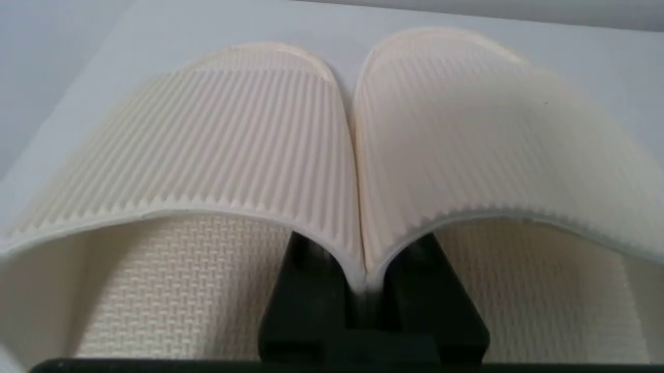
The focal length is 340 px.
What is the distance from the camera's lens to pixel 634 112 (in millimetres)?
173

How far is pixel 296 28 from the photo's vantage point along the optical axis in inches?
7.59

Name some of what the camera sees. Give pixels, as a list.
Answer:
- cream slippers [239, 145]

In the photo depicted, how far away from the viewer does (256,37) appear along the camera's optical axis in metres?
0.193

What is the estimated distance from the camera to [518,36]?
0.198m

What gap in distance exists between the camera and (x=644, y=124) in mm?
169

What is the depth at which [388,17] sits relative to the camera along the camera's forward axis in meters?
0.198

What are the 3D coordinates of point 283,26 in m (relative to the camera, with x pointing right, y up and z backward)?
(-0.027, 0.091, -0.193)

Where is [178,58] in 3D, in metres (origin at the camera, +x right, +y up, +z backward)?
(-0.082, 0.068, -0.181)

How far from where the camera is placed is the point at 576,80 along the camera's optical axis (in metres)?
0.186

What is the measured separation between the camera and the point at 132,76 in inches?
6.85
